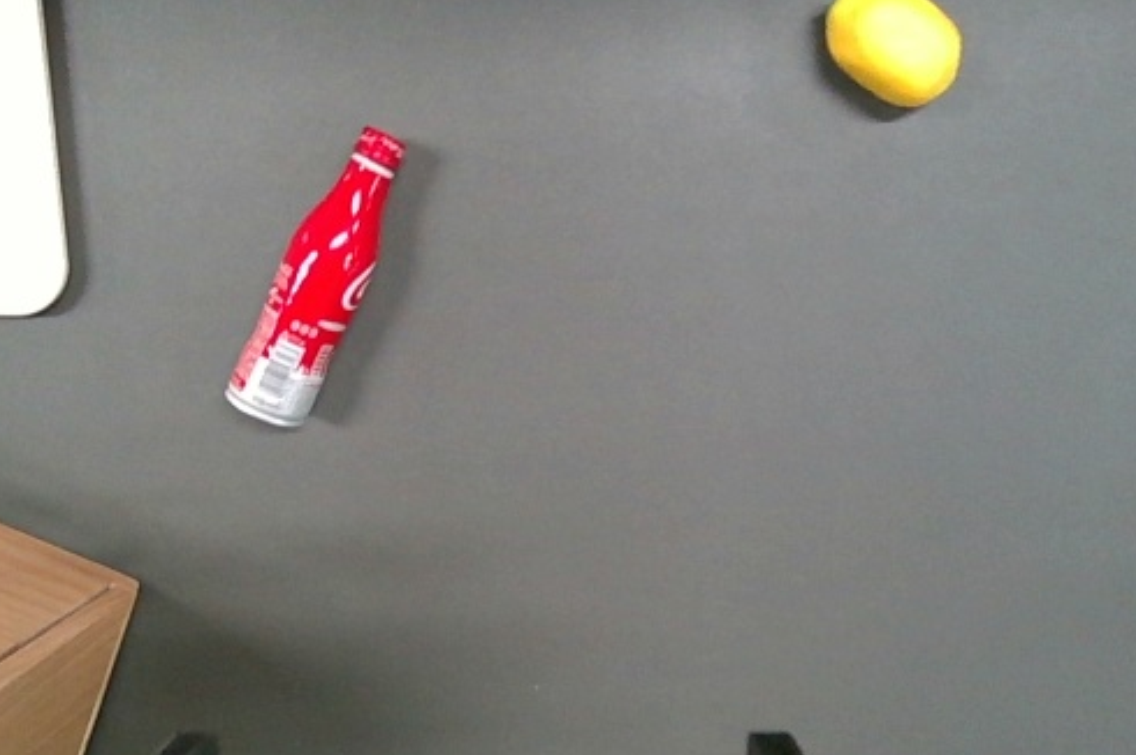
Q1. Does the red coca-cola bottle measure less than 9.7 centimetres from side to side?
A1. yes

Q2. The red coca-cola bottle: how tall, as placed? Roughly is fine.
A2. Its top is 4 centimetres up.

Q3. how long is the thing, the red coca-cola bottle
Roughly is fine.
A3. Around 19 centimetres long.

